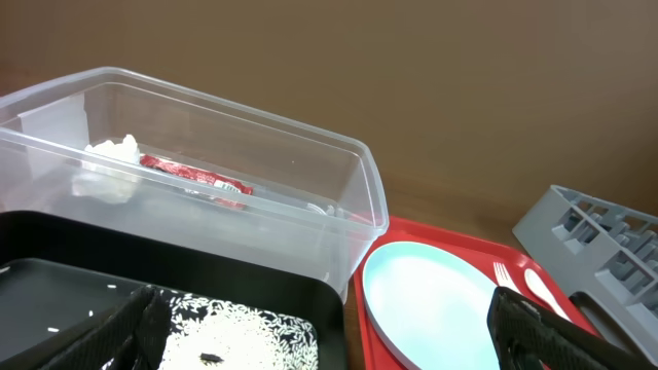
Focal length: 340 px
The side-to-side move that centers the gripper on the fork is 22.8 cm to the right.
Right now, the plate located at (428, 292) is 30.7 cm from the gripper tips.
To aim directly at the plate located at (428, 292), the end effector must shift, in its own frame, down.
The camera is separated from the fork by 43.5 cm.
